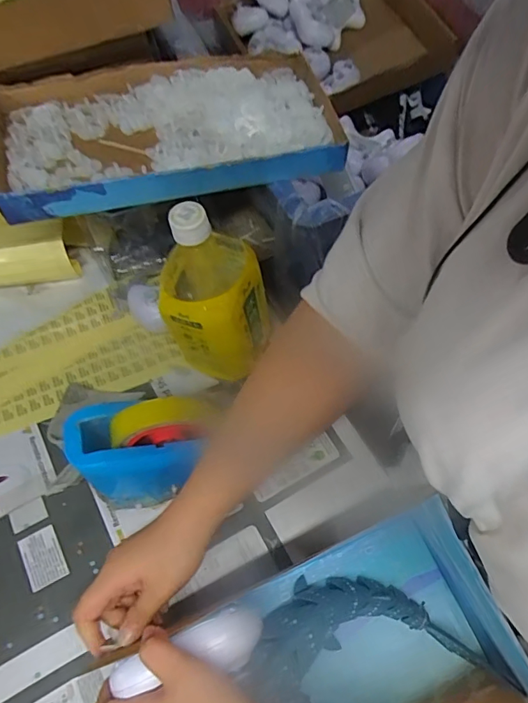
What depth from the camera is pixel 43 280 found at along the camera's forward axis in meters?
0.616

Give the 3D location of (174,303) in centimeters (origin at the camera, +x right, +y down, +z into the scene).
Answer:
(-7.6, -3.7, 41.5)

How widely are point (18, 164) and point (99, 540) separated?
1.337 feet

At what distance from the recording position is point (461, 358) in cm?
19.3

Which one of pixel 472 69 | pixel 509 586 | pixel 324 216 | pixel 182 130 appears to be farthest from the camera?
pixel 182 130

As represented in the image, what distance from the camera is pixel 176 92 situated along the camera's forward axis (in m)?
0.598

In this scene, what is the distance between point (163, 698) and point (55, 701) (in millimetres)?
197

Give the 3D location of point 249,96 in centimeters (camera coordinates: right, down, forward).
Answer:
(-1.3, -28.7, 58.0)

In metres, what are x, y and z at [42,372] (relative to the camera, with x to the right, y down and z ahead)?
(-0.257, 0.033, 0.555)

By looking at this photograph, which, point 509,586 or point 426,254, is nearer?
point 509,586

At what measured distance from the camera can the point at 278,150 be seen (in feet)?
1.776

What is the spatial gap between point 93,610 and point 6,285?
1.478ft

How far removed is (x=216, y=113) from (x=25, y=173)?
219 millimetres

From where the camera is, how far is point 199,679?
0.251 metres

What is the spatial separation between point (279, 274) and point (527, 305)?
0.450 metres

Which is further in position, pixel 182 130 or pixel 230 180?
pixel 182 130

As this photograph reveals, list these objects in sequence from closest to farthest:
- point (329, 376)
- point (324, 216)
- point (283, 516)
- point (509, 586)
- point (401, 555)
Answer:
1. point (509, 586)
2. point (329, 376)
3. point (401, 555)
4. point (283, 516)
5. point (324, 216)

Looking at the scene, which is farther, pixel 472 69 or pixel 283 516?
pixel 283 516

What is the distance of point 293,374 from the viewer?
1.064 feet

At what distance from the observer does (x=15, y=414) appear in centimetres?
52.9

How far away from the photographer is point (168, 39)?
69.4 cm

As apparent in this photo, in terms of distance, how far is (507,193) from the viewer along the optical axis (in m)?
0.198

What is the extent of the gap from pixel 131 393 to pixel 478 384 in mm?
420
